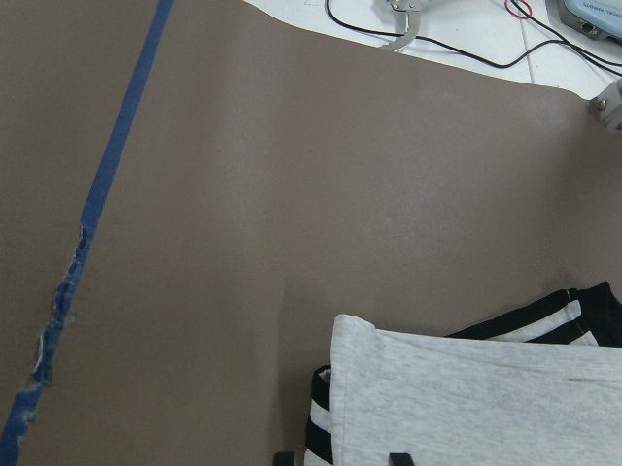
Give me the range from the camera to pixel <333, 200>.
Around 29.8 centimetres

Need depth of pixel <57, 407> from the camera.
Around 21.4 centimetres

Pixel <44, 298> is how far from the camera?
Around 23.3 centimetres

How much is the distance from pixel <57, 407> to pixel <231, 389>?
Around 8.2 centimetres

dist pixel <333, 200> to pixel <234, 352>?
Around 11.7 centimetres

